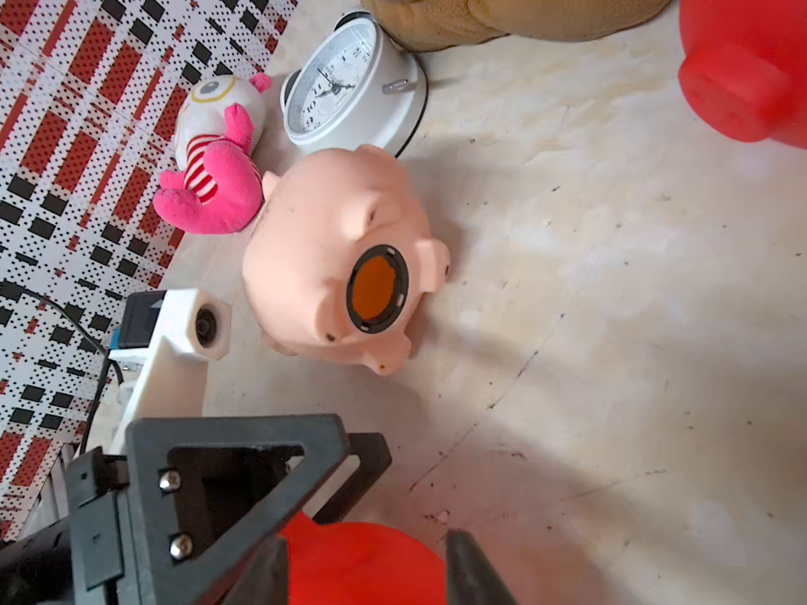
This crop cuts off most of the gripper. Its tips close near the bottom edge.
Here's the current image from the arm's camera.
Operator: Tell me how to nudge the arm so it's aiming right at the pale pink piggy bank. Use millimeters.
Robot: I'd say 11mm left and 22mm up.
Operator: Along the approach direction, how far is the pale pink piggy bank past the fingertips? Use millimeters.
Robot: About 138mm along the axis.
